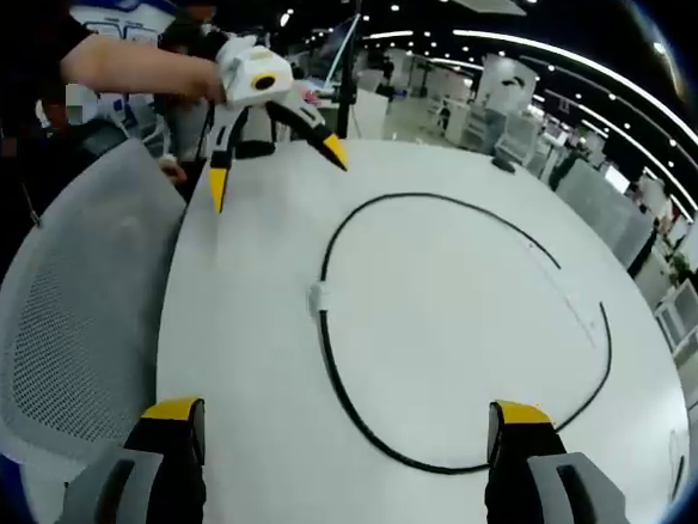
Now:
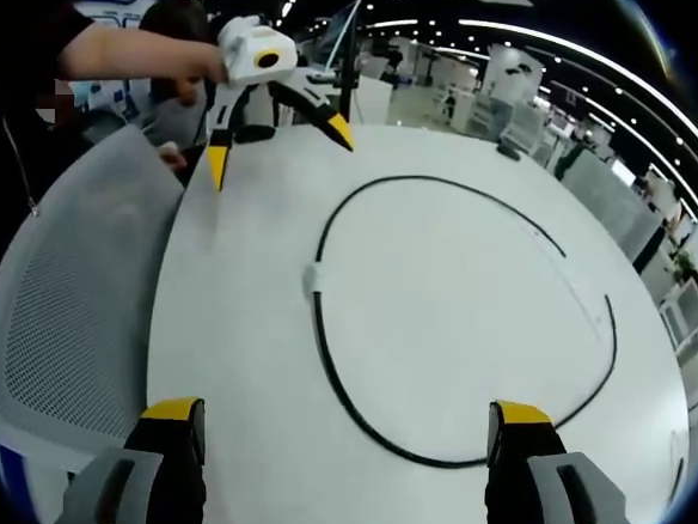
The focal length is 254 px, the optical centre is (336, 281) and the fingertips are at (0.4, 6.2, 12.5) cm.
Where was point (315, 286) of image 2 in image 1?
[321, 305]
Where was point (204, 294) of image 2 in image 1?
[210, 310]
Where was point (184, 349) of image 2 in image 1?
[190, 362]
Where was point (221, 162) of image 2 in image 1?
[221, 184]
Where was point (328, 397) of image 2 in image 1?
[332, 407]
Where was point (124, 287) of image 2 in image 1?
[128, 299]
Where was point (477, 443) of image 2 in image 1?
[476, 449]
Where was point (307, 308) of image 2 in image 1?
[313, 325]
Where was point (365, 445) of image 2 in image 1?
[367, 452]
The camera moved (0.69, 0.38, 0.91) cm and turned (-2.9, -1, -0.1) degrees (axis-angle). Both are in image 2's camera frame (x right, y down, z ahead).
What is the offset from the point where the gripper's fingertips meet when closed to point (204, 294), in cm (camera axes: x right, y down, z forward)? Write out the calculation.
Match in image 1: (210, 310)
Lens distortion: small
Without the rotation = (210, 310) rotated by (2.9, 1, 0.1) degrees = (216, 297)
Shift in x = 216 - 204 = 12 px
Pixels from centre = 216 - 336 = -120 px
Depth = (focal length × move right - pixels from centre × move ahead) / shift = (254 × 0.69 - (-120) × 0.91) / 12 = (175.26 - (-109.2)) / 12 = 284.46 / 12 = 23.7 cm
Right of the camera ≈ -13.6 cm
Down from the camera ≈ 1.4 cm
From the fingertips = (right, down, depth) - fingertips = (-13.6, 1.4, 23.7) - (0.4, 6.2, 12.5) = (-14.0, -4.8, 11.2) cm
Would the fingertips close on that exact spot? no
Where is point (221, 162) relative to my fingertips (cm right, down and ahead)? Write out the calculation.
Match in image 1: (221, 184)
Lens distortion: too large to triangulate
Estimated depth ≈ 21.6 cm
Right of the camera ≈ -11.5 cm
Down from the camera ≈ -12.0 cm
From the fingertips = (right, down, depth) - fingertips = (-11.5, -12.0, 21.6) - (0.4, 6.2, 12.5) = (-11.9, -18.2, 9.1) cm
Would the fingertips close on that exact spot? no
